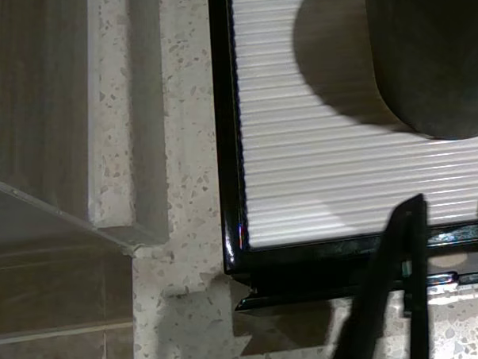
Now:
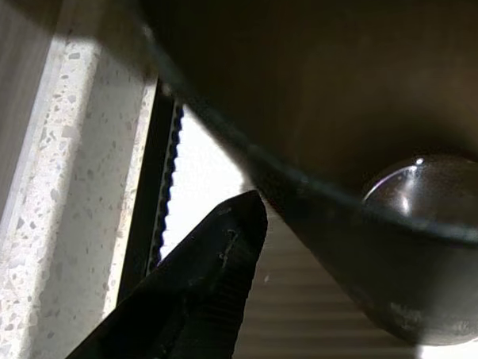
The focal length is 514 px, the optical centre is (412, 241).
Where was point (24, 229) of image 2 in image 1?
[107, 100]
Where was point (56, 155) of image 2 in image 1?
[117, 40]
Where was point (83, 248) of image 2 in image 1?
[148, 120]
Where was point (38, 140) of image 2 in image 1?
[99, 28]
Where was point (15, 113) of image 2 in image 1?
[79, 5]
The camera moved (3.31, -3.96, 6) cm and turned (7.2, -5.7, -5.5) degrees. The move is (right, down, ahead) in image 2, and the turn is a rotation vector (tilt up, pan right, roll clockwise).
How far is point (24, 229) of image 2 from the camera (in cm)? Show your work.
Match in image 1: (107, 100)
Lens distortion: too large to triangulate
Depth by eye ≈ 18.0 cm
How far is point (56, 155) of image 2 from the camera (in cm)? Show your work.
Match in image 1: (117, 40)
Lens distortion: too large to triangulate
Depth by eye ≈ 19.3 cm
